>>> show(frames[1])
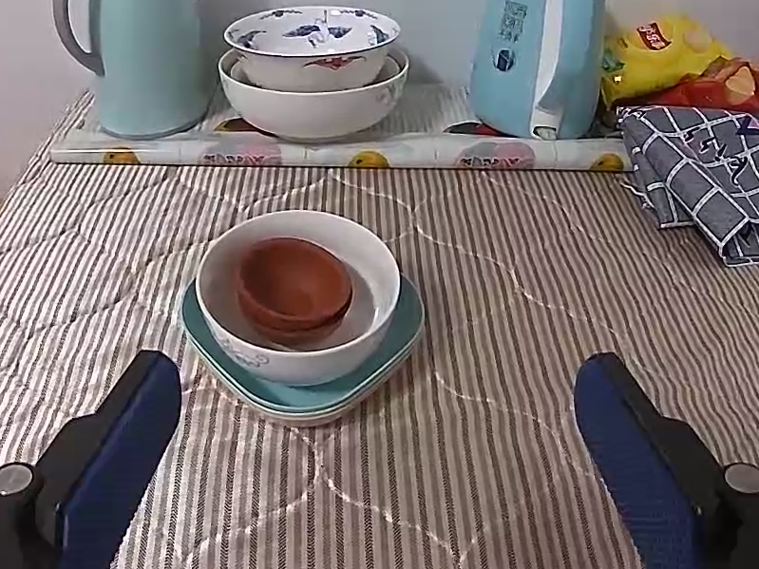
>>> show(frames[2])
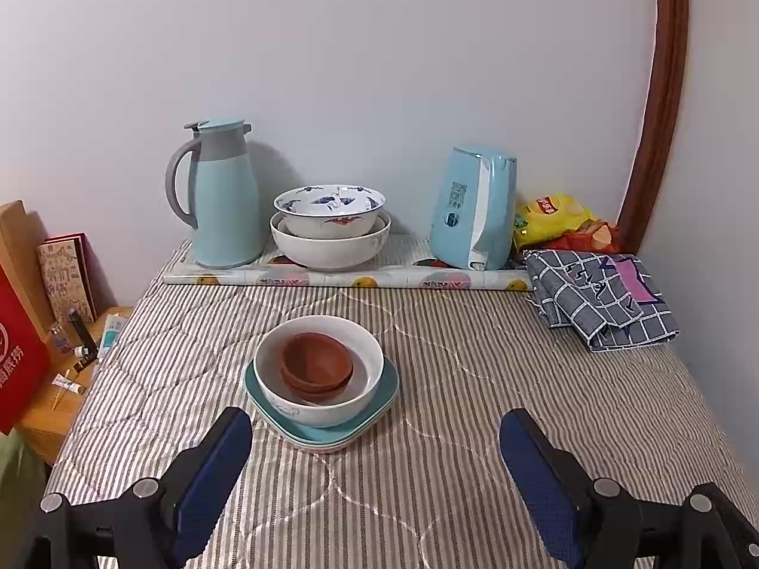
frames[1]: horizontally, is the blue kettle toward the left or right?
right
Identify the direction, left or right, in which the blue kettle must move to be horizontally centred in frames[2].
right
